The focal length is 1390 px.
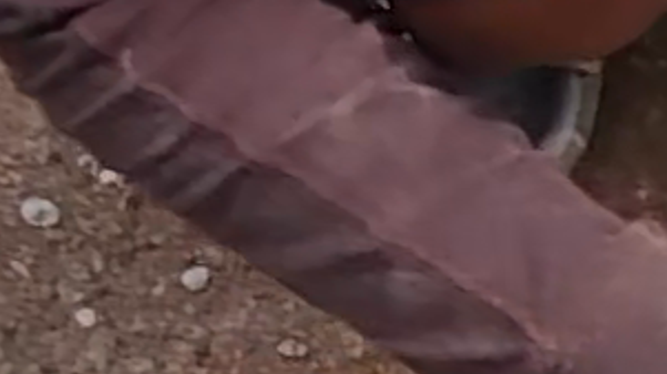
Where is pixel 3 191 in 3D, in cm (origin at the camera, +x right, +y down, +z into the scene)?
(-16.2, 0.2, 67.2)

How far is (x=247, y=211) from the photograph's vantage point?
0.346 m

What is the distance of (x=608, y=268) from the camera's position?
31.8 cm

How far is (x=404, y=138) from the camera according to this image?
336 millimetres

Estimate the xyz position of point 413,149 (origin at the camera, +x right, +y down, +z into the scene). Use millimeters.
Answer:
(19, -9, 334)

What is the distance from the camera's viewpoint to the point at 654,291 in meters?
0.316

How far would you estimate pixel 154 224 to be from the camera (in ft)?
2.194

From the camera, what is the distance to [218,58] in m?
0.337

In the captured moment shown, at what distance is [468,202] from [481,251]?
12mm

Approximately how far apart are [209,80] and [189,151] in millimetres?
19

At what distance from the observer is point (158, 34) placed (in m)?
0.335

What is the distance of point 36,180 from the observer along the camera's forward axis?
675mm

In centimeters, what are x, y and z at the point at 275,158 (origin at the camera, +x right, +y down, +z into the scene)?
(-1.4, -0.7, 33.4)

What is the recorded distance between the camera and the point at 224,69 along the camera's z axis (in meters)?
0.336

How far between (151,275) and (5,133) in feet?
0.344
